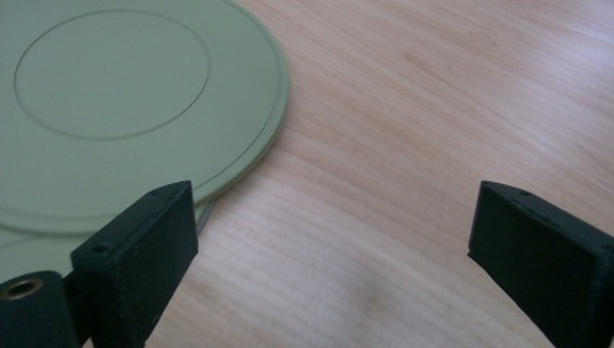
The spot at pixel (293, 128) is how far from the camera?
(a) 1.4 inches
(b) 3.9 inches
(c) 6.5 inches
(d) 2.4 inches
(c) 6.5 inches
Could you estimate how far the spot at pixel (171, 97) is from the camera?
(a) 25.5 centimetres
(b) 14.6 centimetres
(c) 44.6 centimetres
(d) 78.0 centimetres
(b) 14.6 centimetres
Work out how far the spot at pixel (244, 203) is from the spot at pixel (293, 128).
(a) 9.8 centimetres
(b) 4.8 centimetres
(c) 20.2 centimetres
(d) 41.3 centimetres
(b) 4.8 centimetres
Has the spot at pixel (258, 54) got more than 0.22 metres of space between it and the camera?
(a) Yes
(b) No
(b) No
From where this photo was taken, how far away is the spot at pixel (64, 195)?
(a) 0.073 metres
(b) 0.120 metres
(b) 0.120 metres
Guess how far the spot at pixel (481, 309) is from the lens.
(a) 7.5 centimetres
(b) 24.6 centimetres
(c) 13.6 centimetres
(c) 13.6 centimetres
